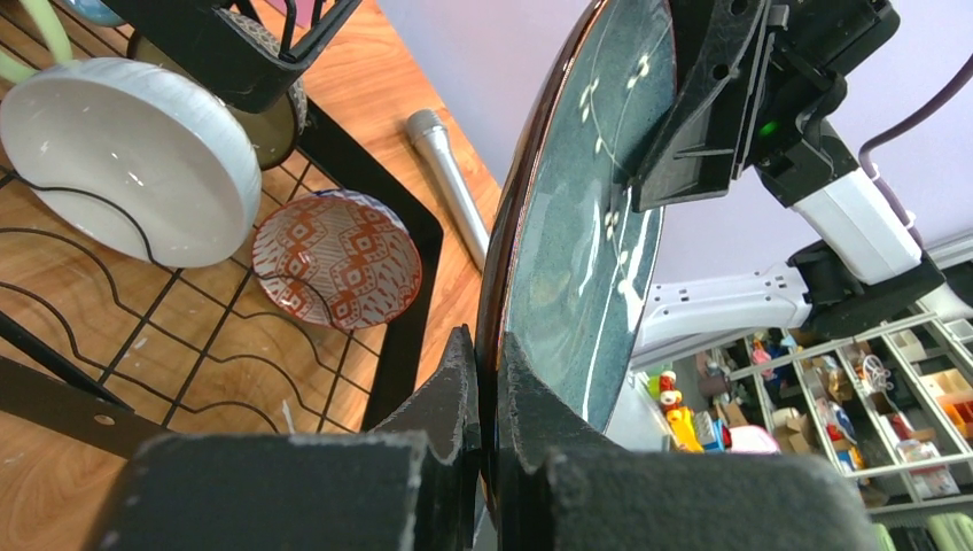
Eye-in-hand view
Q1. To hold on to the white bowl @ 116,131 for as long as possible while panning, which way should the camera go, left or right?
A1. left

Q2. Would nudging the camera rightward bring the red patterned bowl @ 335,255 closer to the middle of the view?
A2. no

